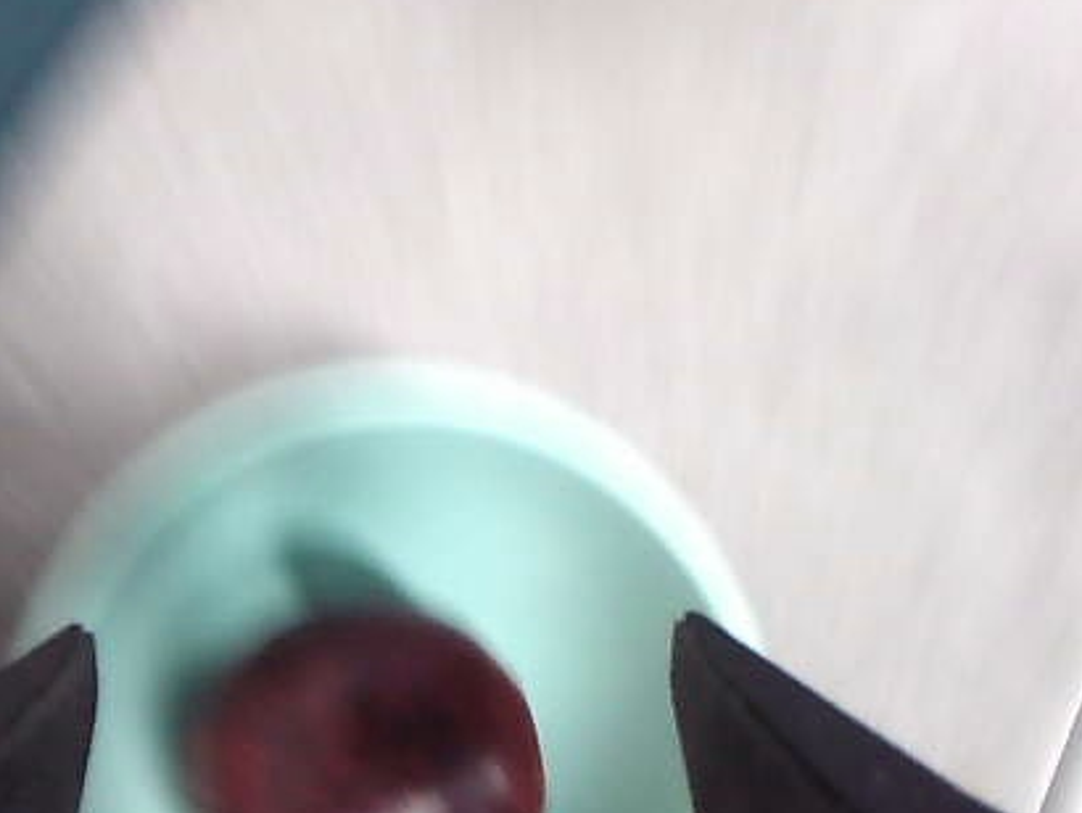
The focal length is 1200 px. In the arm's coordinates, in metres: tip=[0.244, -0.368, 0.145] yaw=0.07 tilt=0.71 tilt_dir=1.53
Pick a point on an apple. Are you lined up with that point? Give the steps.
Apple: at (365, 774)
Going straight down, the gripper lands at: (355, 704)
Error right in the picture ~ 0.002 m
Error up in the picture ~ -0.011 m
Picture right, in the arm's axes = (cos(yaw), sin(yaw)) = (cos(0.07), sin(0.07)) = (0.998, 0.070)
Picture up, in the arm's axes = (-sin(yaw), cos(yaw)) = (-0.070, 0.998)
Move = error right * picture right + error up * picture up = 0.002 * (0.998, 0.070) + (-0.011) * (-0.070, 0.998) = (0.003, -0.011) m
Target = tip + move = (0.244, -0.368) + (0.003, -0.011) = (0.247, -0.379) m
Length of the move = sqrt(0.003**2 + (-0.011)**2) = 0.011 m
Lined up (within 0.02 m)? 0.011 < 0.02, so yes
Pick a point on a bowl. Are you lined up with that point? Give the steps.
Bowl: at (465, 484)
Going straight down, the gripper lands at: (355, 704)
Error right in the picture ~ 0.025 m
Error up in the picture ~ 0.046 m
Picture right, in the arm's axes = (cos(yaw), sin(yaw)) = (cos(0.07), sin(0.07)) = (0.998, 0.070)
Picture up, in the arm's axes = (-sin(yaw), cos(yaw)) = (-0.070, 0.998)
Move = error right * picture right + error up * picture up = 0.025 * (0.998, 0.070) + 0.046 * (-0.070, 0.998) = (0.022, 0.048) m
Target = tip + move = (0.244, -0.368) + (0.022, 0.048) = (0.266, -0.320) m
Length of the move = sqrt(0.022**2 + 0.048**2) = 0.053 m
Lined up (within 0.02 m)? 0.053 >= 0.02, so no
